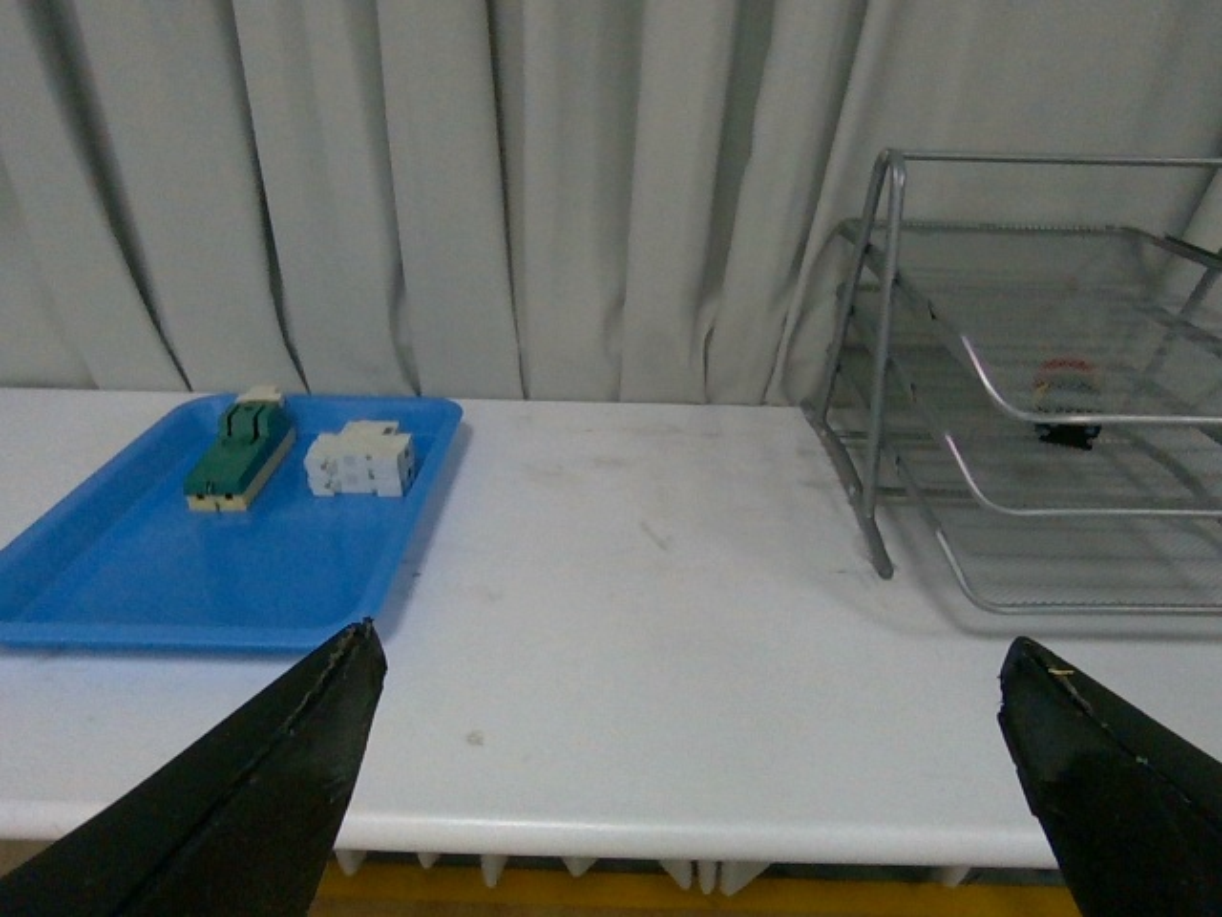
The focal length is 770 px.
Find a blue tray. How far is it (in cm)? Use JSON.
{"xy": [121, 568], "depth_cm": 53.0}
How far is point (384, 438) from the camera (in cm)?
60.8
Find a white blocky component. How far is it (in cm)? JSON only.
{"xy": [367, 457], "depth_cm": 58.6}
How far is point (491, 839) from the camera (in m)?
0.36
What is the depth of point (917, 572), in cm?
53.8
